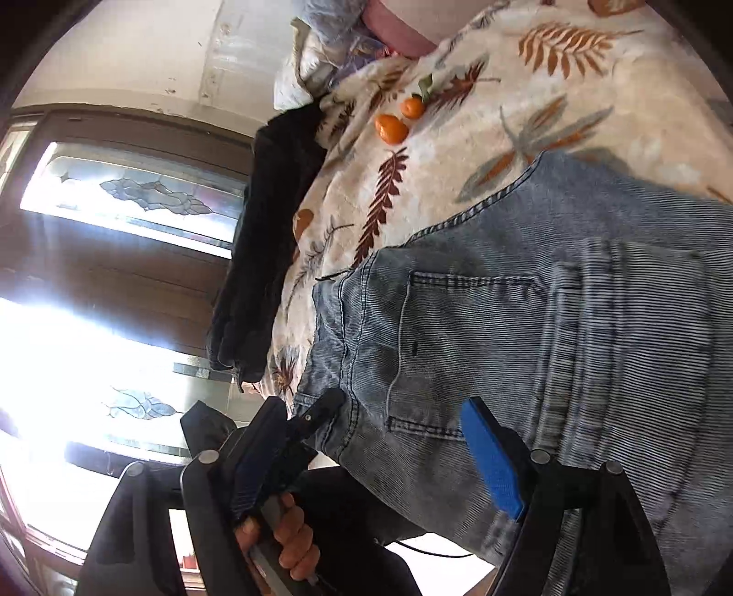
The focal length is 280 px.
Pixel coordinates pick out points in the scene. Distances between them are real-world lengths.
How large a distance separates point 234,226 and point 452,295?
1.14m

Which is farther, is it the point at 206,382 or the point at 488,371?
the point at 206,382

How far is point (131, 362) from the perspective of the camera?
0.82 metres

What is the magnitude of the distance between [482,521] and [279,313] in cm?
49.8

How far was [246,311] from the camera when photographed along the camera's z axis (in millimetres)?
547

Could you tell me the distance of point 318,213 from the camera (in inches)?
19.01

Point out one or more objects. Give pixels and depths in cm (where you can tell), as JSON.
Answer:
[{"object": "jeans", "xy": [526, 330], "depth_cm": 14.5}, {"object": "bright window", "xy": [92, 321]}]

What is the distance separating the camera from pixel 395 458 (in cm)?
17.7

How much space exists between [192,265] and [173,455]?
2.682ft

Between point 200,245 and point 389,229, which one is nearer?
point 389,229

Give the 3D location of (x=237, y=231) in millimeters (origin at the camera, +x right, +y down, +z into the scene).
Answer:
(-291, -199, 543)

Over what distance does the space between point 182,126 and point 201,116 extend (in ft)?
0.32

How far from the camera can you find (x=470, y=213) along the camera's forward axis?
0.19 metres

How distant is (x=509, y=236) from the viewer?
0.534ft

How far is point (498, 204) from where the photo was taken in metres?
0.17

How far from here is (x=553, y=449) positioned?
11.2 centimetres

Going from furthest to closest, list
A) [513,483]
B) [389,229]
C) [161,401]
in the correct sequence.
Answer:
[161,401] → [389,229] → [513,483]

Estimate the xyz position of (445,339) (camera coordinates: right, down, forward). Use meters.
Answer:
(0.049, 0.011, 0.181)
